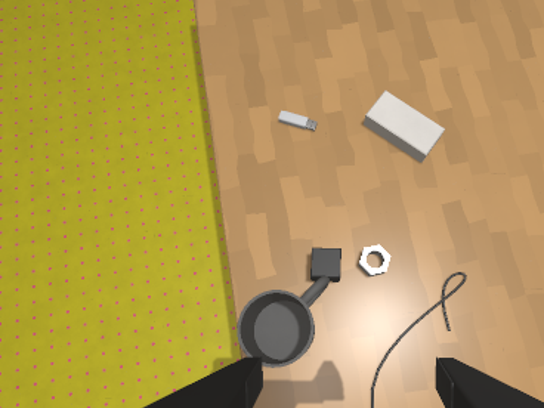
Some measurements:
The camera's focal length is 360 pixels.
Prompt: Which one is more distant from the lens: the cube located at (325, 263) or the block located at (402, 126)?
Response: block

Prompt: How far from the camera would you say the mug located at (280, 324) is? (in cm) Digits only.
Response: 39.7

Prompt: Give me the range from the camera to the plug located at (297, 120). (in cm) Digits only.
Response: 48.1

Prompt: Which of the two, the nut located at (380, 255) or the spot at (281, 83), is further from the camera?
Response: spot at (281, 83)

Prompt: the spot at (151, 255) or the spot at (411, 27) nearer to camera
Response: spot at (411, 27)

